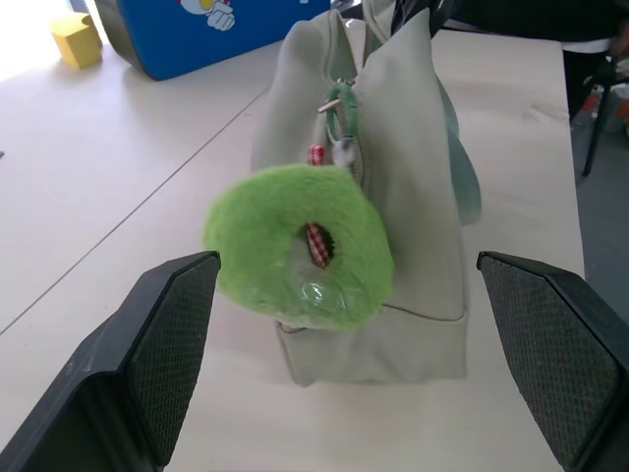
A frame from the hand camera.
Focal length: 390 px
Is the point at (582, 308) at less than 100 millimeters from the camera?
=> Yes.
what is distance of the point at (503, 318) to the camera
Reply in plain English.
=> Somewhere near 90 millimeters.
For the log: distance between the point at (357, 127) and the point at (503, 318)? Reply in plain English.
=> approx 100 millimeters
How far are the point at (298, 270) and the point at (582, 308) from each other? Reply in plain English.
=> Somewhere around 85 millimeters.
Between the point at (157, 454) and the point at (320, 292), which is at greater depth? Reply in plain English.
=> The point at (320, 292), I'd say.
